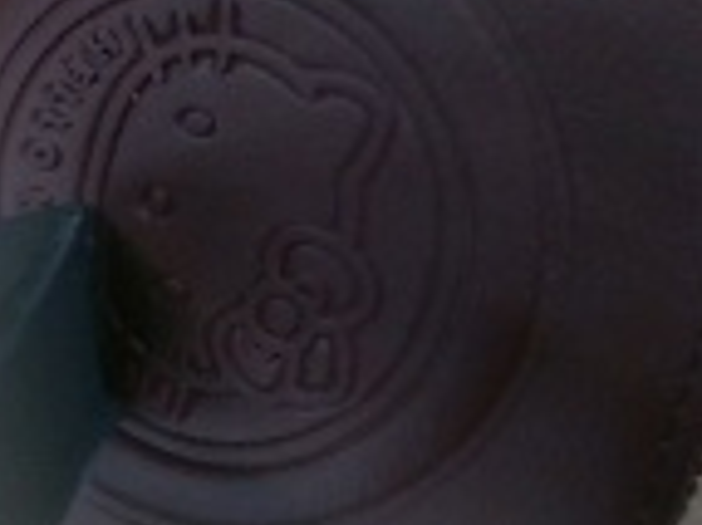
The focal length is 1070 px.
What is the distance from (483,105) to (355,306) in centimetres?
2.1

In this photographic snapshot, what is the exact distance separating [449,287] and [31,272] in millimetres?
35

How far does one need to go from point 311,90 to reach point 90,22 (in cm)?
2.2

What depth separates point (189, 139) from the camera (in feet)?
0.318

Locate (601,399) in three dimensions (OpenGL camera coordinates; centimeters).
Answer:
(2.2, -1.2, -9.3)

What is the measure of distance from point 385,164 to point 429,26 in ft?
0.041

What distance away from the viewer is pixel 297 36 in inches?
3.63

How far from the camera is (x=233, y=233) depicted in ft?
0.320

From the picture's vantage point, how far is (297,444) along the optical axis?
100 millimetres

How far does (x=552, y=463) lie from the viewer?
0.095 metres

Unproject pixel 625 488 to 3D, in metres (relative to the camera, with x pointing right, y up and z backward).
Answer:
(0.024, -0.020, -0.094)

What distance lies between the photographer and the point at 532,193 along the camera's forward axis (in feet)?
0.295

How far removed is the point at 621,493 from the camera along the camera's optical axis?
0.309 ft

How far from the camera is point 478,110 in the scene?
0.089 m

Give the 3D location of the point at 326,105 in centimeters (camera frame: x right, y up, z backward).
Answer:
(-0.2, 1.4, -9.3)

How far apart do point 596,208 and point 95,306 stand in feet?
0.153

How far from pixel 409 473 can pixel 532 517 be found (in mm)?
12

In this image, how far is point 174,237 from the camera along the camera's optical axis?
9.9 centimetres
